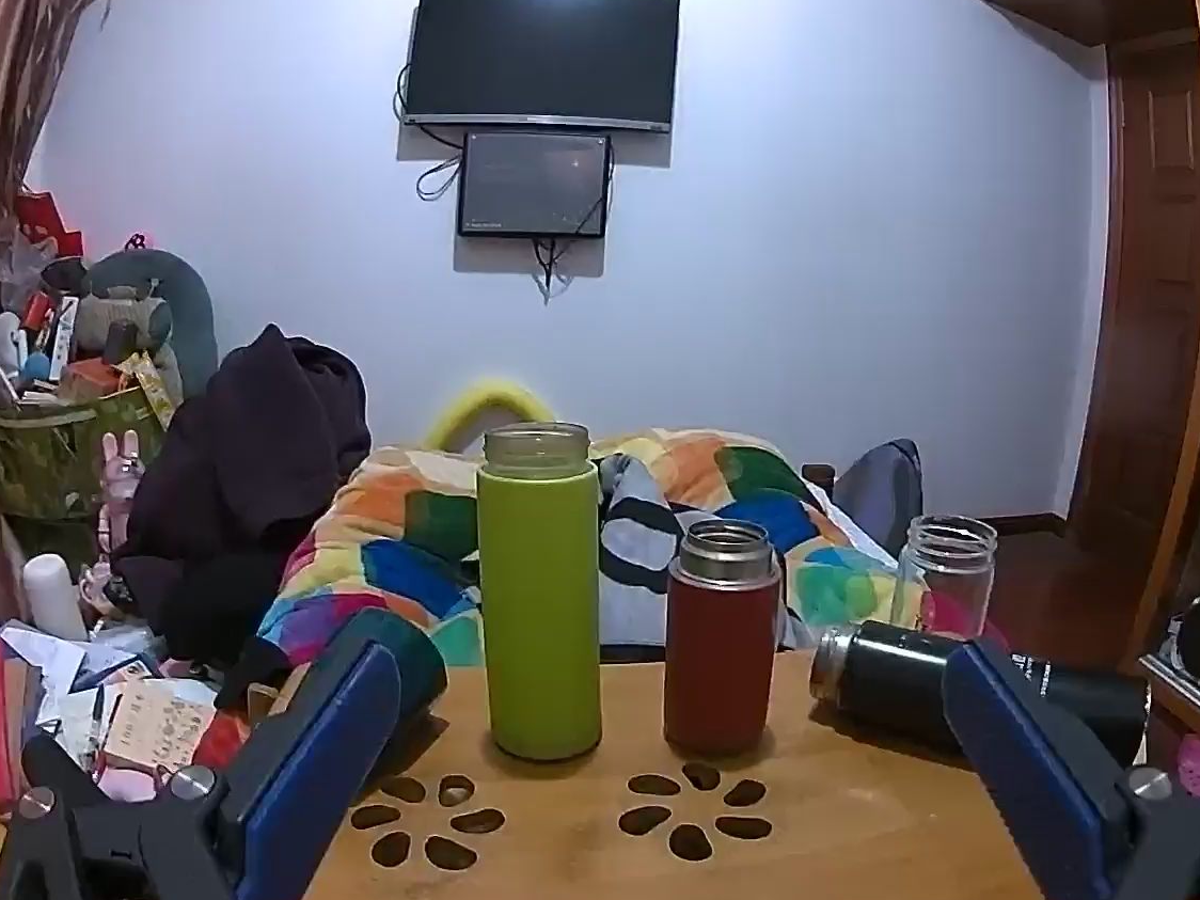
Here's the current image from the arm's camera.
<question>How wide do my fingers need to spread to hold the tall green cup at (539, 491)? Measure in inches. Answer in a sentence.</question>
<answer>The tall green cup at (539, 491) has a width of 2.4 in.</answer>
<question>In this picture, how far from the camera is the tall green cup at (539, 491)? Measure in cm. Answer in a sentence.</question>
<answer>The depth of the tall green cup at (539, 491) is 30.5 cm.</answer>
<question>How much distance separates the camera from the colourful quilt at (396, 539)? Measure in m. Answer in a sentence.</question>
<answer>The distance between the lens and the colourful quilt at (396, 539) is 0.808 m.</answer>
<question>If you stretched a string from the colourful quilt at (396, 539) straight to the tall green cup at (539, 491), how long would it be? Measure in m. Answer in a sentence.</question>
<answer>The vector from the colourful quilt at (396, 539) to the tall green cup at (539, 491) has a length of 0.594 m.</answer>
